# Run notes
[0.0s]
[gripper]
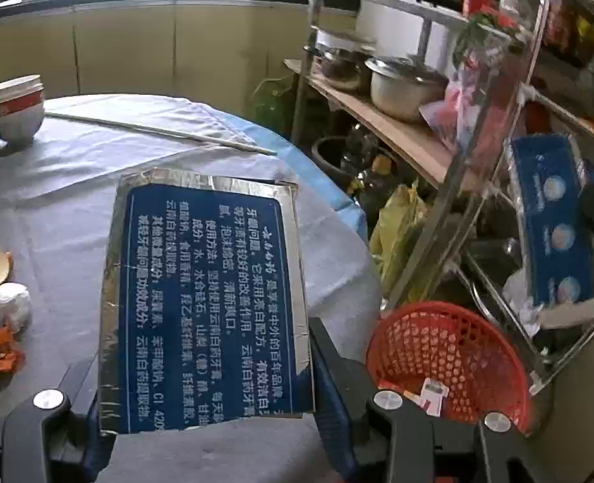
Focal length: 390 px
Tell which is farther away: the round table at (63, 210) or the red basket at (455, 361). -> the red basket
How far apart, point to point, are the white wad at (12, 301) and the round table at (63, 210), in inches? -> roughly 7.5 in
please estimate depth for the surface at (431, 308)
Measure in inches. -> roughly 19.9 in
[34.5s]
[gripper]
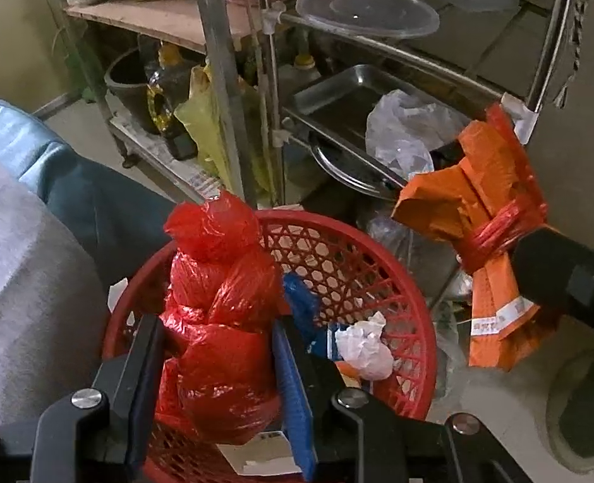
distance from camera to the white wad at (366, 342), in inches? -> roughly 11.3 in
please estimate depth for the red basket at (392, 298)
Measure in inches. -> roughly 11.8 in
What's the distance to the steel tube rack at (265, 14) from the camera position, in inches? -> roughly 15.8 in
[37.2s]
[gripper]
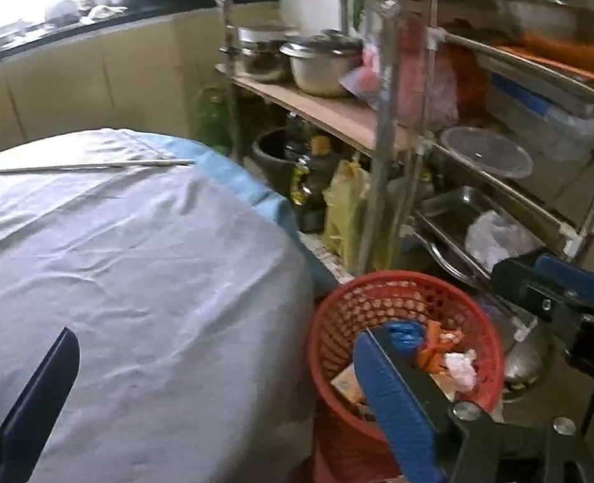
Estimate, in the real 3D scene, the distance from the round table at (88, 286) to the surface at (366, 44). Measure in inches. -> roughly 27.3 in
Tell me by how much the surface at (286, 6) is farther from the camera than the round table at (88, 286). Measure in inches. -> roughly 45.2 in
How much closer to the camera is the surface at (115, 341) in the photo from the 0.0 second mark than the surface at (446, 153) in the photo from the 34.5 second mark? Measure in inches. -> 14.3 in
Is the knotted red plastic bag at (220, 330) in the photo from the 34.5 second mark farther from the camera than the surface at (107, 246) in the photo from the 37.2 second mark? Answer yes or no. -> no
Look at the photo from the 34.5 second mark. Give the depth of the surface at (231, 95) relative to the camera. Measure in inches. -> roughly 19.6 in
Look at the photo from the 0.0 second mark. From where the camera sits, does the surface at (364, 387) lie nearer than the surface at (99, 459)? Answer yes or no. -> no
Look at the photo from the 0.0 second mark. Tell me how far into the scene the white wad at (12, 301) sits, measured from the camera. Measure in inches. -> roughly 10.9 in
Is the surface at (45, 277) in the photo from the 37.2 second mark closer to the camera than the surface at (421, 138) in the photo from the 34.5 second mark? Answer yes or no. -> yes
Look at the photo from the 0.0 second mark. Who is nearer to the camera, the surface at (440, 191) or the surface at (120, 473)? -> the surface at (120, 473)
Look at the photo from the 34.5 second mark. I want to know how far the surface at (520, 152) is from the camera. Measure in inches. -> roughly 4.0 in
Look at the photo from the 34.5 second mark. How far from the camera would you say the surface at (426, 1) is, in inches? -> roughly 18.7 in
